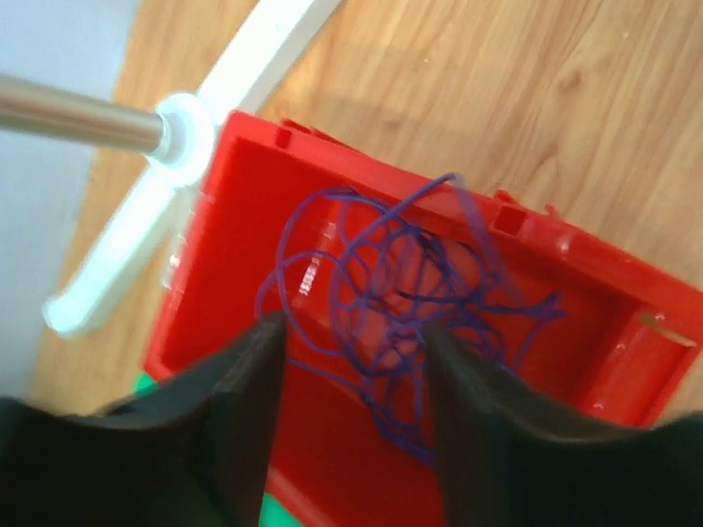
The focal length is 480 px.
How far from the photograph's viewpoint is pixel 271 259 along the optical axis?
23.1 cm

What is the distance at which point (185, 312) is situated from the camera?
0.204 meters

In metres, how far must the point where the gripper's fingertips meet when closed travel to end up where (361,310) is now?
0.087

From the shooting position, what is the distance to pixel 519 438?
61mm

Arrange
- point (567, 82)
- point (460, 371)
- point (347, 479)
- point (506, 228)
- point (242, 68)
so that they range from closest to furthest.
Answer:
point (460, 371) < point (506, 228) < point (347, 479) < point (567, 82) < point (242, 68)

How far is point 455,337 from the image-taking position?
0.124 meters

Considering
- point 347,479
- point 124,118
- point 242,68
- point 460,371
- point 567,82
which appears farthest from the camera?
point 242,68

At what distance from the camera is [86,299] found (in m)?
0.343

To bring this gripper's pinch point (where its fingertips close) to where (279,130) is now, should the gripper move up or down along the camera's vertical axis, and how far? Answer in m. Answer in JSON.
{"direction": "up", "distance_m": 0.069}

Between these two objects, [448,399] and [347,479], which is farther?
[347,479]

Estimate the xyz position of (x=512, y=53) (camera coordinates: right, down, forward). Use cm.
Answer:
(7.1, -9.2, 20.7)

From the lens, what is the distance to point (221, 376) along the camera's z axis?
9.3 centimetres

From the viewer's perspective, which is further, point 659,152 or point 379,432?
point 379,432

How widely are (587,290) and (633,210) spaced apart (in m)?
0.035

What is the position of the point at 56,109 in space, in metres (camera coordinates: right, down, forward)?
(-0.133, -0.070, 0.214)

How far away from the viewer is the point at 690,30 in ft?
0.564

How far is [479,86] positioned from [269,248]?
0.123 m

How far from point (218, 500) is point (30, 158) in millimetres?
375

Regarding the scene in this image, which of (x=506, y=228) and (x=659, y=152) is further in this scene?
(x=659, y=152)

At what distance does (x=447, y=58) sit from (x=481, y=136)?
4.4 centimetres

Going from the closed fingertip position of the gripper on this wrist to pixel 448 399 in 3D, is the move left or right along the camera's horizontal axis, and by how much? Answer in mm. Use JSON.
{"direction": "right", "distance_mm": 20}

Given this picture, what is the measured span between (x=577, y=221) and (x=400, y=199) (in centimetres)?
8.8

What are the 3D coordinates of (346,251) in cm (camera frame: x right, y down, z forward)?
(-0.3, -0.6, 24.1)

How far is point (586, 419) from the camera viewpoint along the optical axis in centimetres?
7.3

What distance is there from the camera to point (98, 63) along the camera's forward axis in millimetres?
364

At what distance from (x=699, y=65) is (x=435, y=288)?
130 millimetres

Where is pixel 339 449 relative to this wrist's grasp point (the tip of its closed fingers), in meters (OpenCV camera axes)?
(-0.006, 0.054, 0.039)
